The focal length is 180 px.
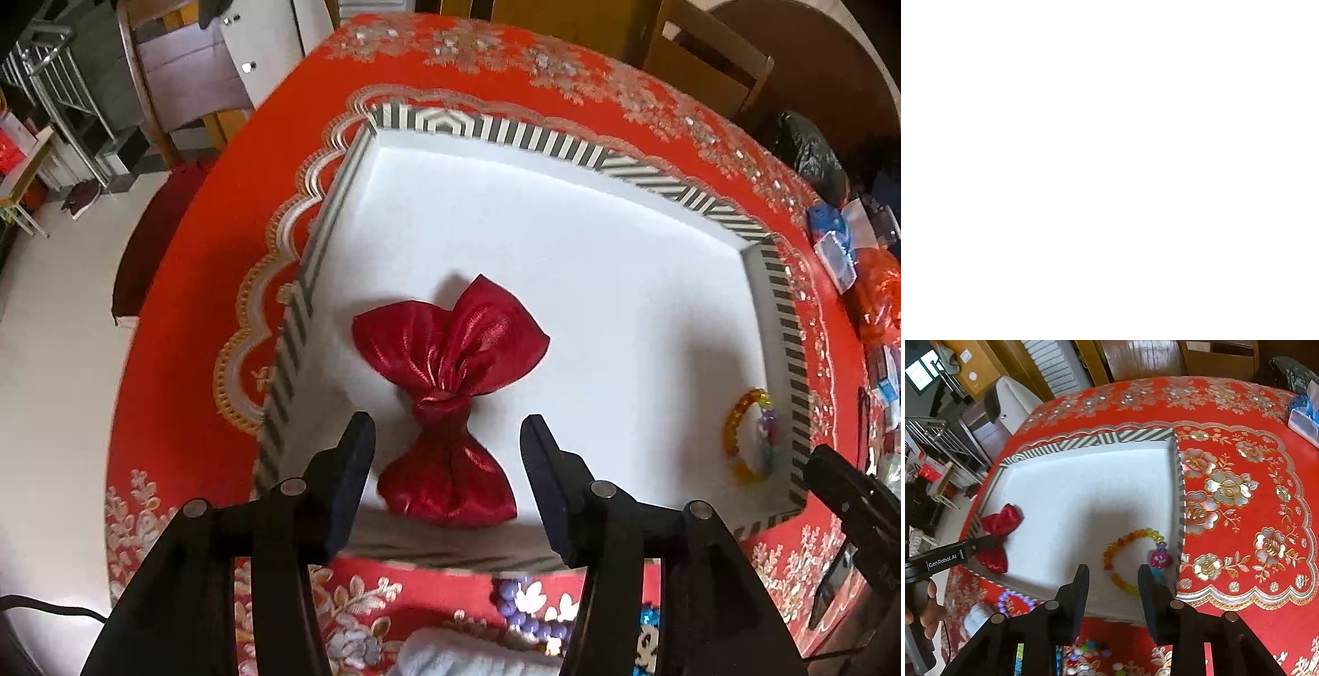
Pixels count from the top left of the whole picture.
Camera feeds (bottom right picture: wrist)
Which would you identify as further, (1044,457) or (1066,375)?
(1066,375)

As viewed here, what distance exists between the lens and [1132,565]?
180 mm

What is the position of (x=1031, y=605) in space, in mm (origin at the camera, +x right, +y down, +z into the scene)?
(-98, 116, 186)

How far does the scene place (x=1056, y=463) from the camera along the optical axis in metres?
0.30

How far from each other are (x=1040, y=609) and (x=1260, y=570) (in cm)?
20.1

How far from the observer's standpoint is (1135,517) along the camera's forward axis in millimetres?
208

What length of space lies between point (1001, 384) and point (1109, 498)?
825 millimetres

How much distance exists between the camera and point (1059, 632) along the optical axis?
0.06 metres

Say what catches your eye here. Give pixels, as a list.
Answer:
- purple bead bracelet [1010, 602]
- amber bead bracelet [1124, 550]

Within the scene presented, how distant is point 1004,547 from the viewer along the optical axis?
0.25m

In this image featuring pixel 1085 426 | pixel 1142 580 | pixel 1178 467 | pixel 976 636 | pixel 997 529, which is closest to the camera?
pixel 976 636

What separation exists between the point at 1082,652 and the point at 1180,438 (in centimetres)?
31.4

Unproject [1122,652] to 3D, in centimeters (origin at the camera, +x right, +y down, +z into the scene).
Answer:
(1.1, 14.1, 13.9)

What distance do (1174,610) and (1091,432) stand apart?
32.9 cm

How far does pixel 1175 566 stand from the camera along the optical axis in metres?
0.15

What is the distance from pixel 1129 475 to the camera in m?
0.24

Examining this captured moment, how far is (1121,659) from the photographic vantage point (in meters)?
0.14

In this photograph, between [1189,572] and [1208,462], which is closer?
[1189,572]
